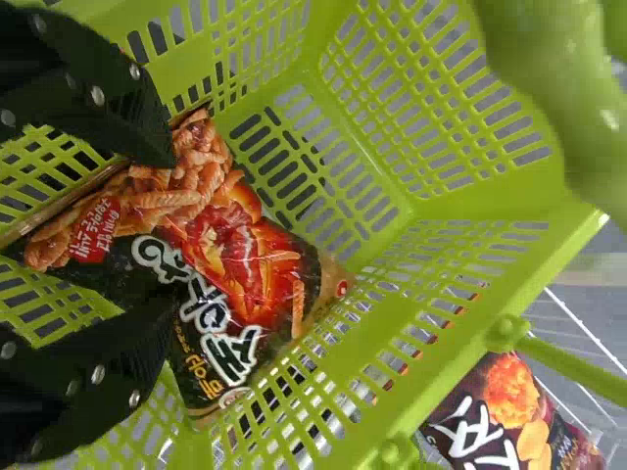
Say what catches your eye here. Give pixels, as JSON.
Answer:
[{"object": "basket", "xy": [431, 220]}]

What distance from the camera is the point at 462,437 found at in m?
0.311

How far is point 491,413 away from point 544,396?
0.075 m

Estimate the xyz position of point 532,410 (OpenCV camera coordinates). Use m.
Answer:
(0.186, 0.155, 0.331)

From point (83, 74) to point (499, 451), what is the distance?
0.377m

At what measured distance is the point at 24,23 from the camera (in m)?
0.091

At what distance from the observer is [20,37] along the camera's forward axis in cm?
9.1

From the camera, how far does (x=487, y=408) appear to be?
12.35 inches

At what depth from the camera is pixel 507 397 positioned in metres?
0.323

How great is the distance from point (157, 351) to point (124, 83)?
9.9 centimetres

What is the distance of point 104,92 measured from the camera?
11.3 centimetres

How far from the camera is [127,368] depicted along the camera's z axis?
13.2 cm

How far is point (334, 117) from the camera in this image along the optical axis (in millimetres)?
359

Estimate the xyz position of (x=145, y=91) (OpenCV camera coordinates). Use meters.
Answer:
(-0.061, -0.050, 0.136)

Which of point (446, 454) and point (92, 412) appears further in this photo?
point (446, 454)
